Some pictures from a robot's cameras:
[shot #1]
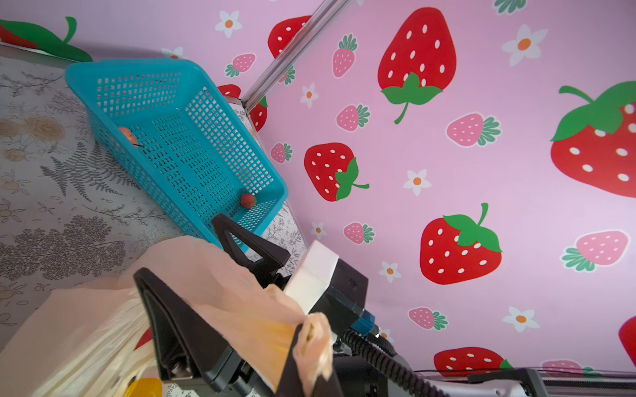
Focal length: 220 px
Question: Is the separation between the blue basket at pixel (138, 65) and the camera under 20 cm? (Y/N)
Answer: N

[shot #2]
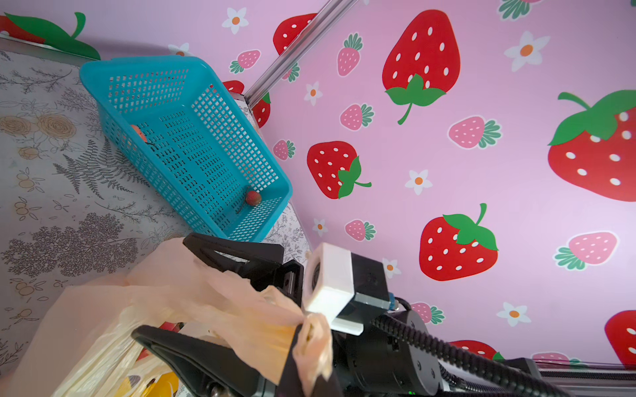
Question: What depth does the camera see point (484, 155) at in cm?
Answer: 50.8

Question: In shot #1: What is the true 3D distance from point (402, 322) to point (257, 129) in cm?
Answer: 76.7

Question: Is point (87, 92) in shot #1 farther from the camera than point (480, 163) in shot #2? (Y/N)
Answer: N

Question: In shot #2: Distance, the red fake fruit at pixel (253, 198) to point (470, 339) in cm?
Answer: 69.2

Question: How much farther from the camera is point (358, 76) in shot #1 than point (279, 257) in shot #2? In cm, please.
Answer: 39.4

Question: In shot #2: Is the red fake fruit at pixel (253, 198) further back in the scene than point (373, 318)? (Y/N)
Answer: Y

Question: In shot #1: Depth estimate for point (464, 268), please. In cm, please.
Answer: 55.8

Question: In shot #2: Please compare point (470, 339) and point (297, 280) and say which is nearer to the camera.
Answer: point (297, 280)

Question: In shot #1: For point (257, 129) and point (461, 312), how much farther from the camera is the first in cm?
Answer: 22.2

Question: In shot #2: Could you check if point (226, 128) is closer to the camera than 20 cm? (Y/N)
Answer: N

